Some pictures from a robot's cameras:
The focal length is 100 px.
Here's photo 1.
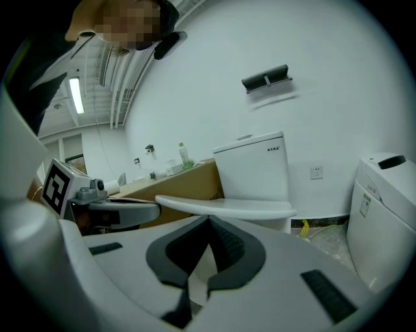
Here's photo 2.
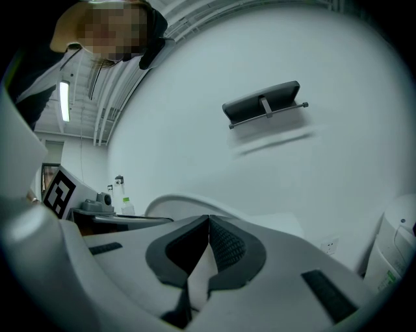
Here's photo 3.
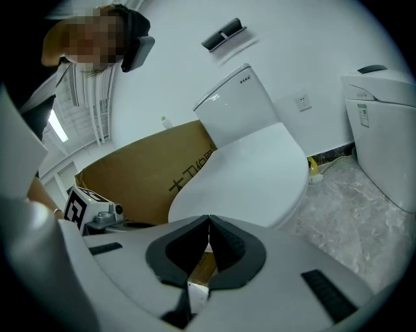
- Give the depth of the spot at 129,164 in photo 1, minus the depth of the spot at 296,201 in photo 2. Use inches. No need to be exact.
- 101 inches.
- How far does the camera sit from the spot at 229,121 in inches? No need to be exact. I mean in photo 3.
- 17 inches.
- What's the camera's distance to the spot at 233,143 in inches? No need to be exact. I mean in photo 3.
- 17 inches.
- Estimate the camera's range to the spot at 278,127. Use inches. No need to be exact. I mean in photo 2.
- 12 inches.
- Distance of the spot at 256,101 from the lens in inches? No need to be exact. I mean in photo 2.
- 11 inches.
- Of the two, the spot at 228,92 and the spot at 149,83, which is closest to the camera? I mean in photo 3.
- The spot at 228,92.
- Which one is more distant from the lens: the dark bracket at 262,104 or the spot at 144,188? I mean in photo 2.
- The spot at 144,188.
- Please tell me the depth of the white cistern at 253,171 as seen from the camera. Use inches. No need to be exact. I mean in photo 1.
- 17 inches.
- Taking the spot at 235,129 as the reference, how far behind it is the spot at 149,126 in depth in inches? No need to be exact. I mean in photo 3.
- 28 inches.
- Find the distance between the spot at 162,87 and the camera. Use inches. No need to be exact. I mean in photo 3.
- 30 inches.
